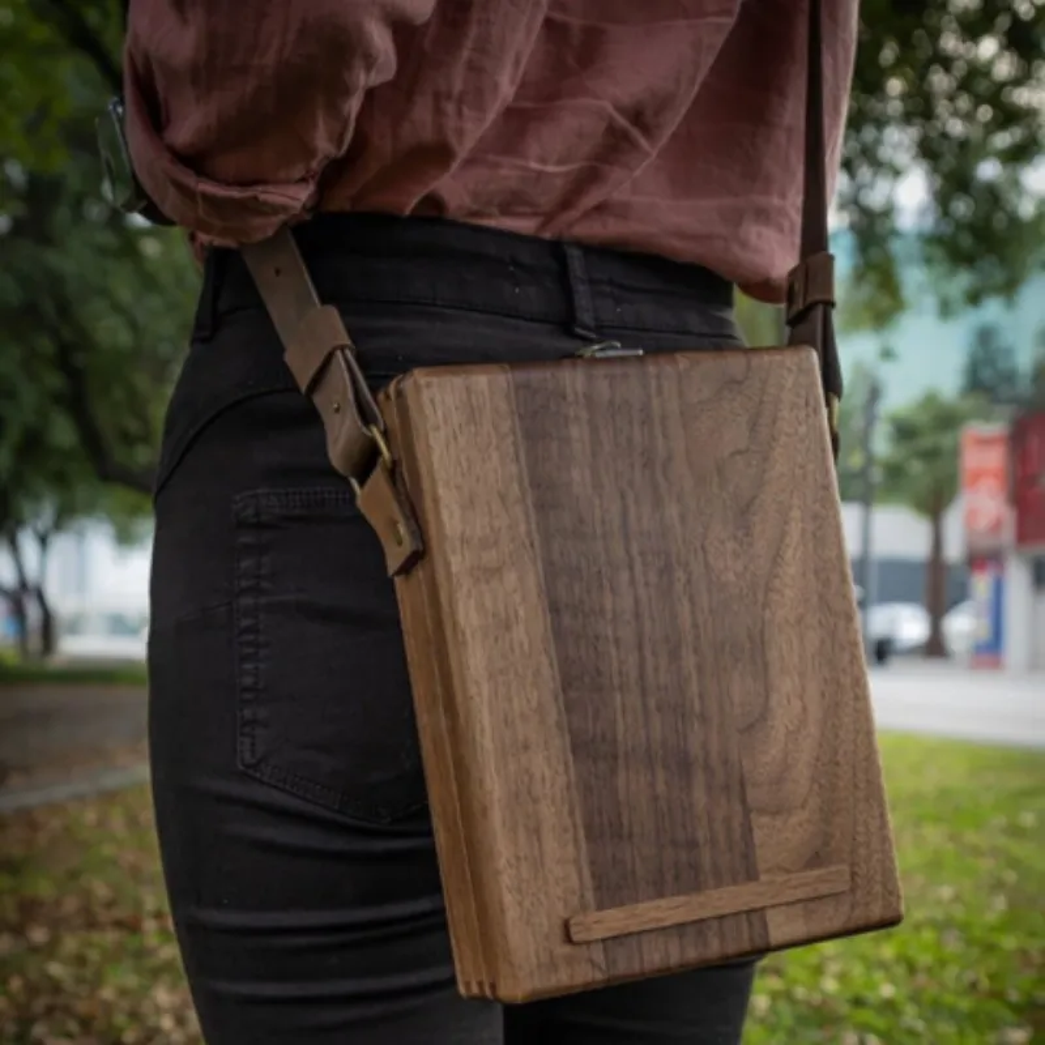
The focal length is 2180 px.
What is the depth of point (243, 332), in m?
1.052
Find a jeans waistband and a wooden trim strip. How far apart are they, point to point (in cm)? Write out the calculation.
Jeans waistband: pixel (482, 277), depth ≈ 104.8 cm
Wooden trim strip: pixel (707, 905), depth ≈ 96.0 cm
Offset across the image ≈ 30.4 cm
Depth offset = 104.8 − 96.0 = 8.8 cm
Distance = √(offset across the image² + depth offset²) = √(30.4² + 8.8²) = 31.6 cm
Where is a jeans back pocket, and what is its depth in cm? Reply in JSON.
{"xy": [323, 657], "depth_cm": 100.8}
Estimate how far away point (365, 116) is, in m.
1.021
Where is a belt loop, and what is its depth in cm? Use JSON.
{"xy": [580, 293], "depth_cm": 107.1}
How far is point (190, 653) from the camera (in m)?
1.023
